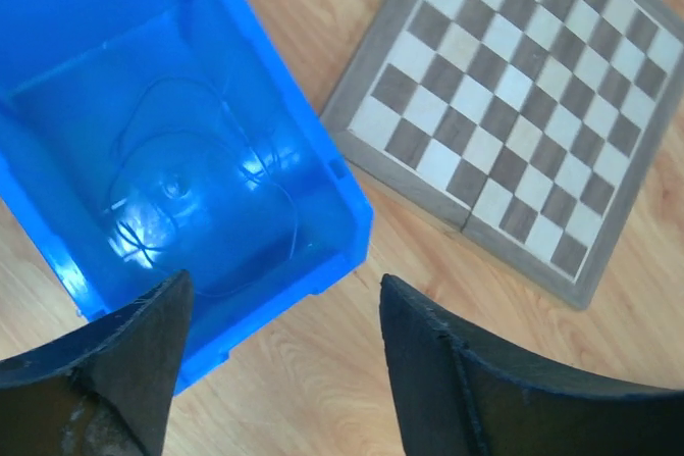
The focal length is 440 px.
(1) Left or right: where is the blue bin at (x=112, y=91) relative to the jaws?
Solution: Left.
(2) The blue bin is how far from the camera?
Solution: 31.0 cm.
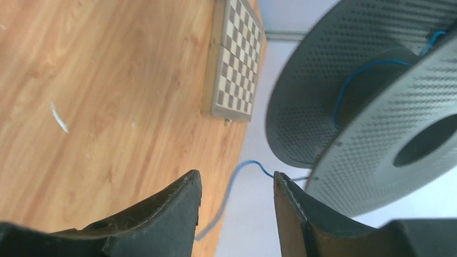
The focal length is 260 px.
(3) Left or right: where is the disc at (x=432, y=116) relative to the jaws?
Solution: Right.
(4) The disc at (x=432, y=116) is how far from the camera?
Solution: 15.4 cm.
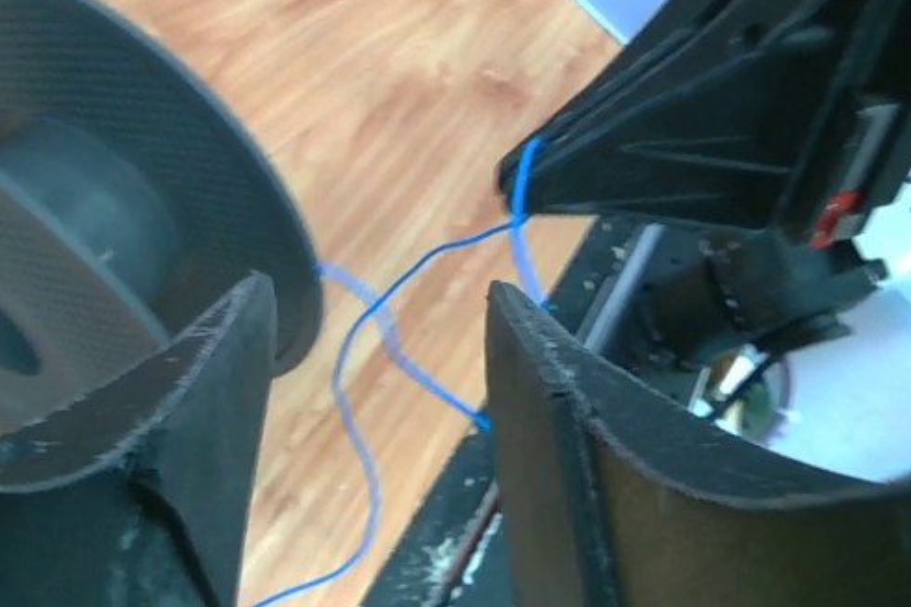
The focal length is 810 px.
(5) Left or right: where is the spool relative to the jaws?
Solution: Left.
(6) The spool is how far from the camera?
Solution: 19.5 cm.
